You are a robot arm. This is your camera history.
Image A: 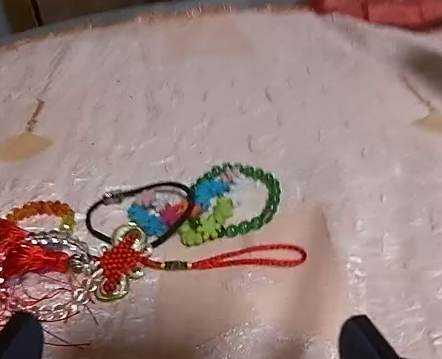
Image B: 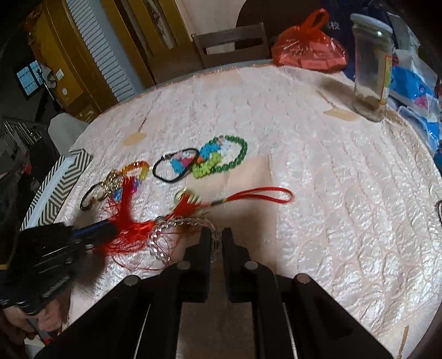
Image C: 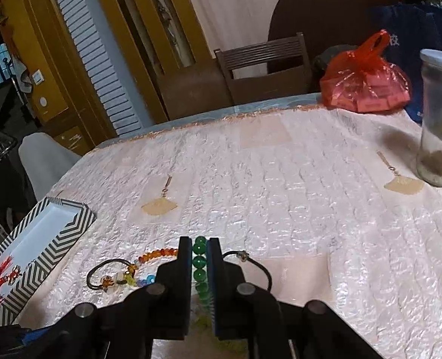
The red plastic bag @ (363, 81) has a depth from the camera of 39 cm.
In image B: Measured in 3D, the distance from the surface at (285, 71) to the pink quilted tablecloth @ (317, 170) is 34 cm.
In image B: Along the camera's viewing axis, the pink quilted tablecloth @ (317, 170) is 15 cm out.
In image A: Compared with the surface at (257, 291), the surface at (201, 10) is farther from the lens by 36 cm.
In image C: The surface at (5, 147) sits 153 cm from the camera.
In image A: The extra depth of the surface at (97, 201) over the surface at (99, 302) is 6 cm.
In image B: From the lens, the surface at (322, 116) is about 20 cm away.
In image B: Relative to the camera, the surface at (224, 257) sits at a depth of 9 cm.
